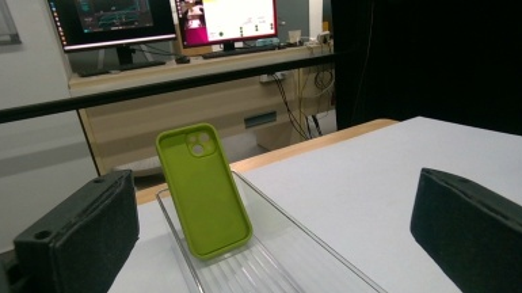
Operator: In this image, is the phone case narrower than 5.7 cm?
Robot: no
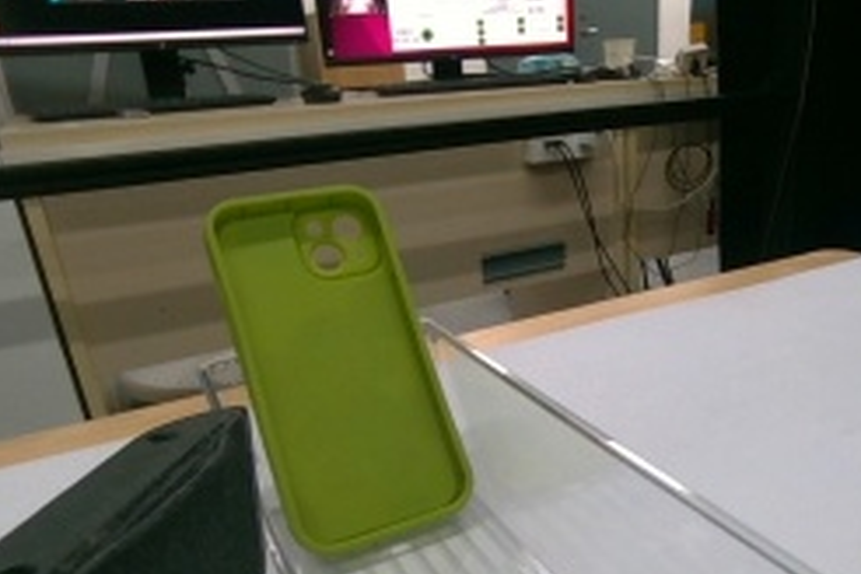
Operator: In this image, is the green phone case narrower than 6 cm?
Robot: no
